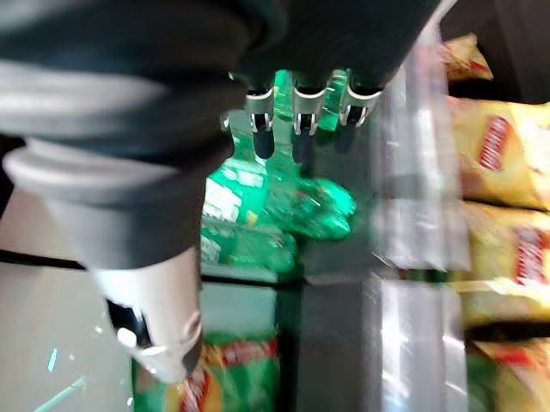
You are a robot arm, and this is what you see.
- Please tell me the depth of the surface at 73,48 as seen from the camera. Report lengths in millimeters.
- roughly 39 mm
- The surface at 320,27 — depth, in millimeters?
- roughly 62 mm
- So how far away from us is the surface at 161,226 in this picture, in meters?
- roughly 0.060 m
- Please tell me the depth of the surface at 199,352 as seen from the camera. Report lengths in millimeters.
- roughly 90 mm
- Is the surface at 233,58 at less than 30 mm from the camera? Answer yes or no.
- no
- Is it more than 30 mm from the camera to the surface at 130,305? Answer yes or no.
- yes
